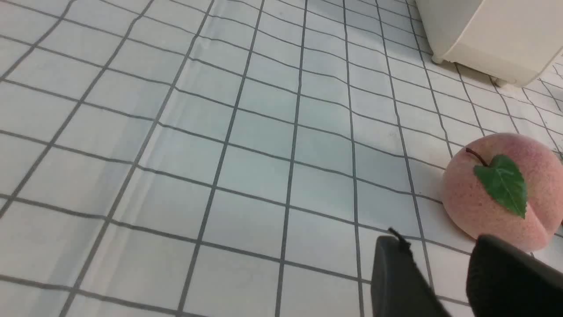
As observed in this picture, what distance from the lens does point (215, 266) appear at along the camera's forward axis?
0.206 metres

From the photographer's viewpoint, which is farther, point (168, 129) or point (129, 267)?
point (168, 129)

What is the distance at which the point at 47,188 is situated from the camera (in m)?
0.204

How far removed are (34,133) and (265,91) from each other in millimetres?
166

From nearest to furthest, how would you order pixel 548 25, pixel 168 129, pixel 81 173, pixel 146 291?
pixel 146 291, pixel 81 173, pixel 168 129, pixel 548 25

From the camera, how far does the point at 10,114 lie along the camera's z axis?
227mm

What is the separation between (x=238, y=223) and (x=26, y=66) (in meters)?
0.171

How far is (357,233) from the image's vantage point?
25.5 centimetres

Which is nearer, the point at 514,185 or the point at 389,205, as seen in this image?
the point at 514,185

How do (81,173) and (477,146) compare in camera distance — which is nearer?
(81,173)

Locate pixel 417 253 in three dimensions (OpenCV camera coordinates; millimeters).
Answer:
(87, 59, 261)

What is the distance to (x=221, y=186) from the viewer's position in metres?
0.243

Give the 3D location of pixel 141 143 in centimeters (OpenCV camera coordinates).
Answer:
(-8.8, -1.2, 24.4)

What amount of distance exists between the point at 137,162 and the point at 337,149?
0.147 meters

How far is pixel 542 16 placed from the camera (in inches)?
15.03

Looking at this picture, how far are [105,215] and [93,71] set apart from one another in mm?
118

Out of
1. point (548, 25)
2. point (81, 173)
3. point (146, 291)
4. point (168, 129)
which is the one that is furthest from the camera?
point (548, 25)

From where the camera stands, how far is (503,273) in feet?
0.319

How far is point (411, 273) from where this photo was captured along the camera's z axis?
94 mm

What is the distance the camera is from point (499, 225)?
0.244 m

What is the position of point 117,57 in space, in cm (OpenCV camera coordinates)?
(-12.2, -7.7, 29.1)

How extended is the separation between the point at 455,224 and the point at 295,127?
0.137m

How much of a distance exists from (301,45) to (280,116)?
120mm
